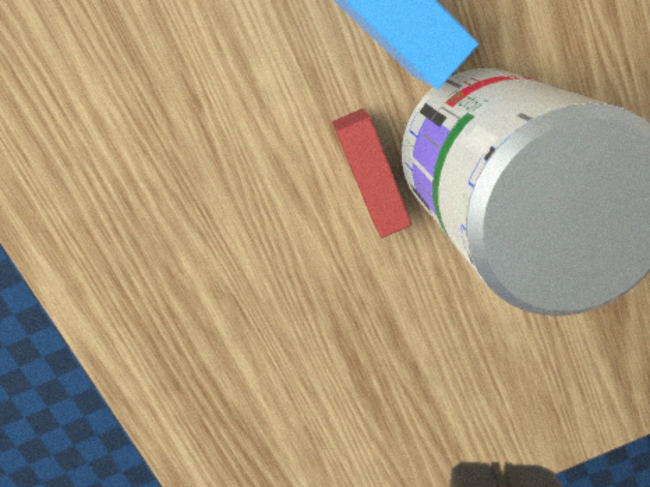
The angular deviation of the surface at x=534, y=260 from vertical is 90°.
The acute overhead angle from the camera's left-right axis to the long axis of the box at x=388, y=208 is 68°.
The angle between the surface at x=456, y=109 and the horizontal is 90°.
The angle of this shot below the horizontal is 69°.
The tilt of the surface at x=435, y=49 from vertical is 90°.
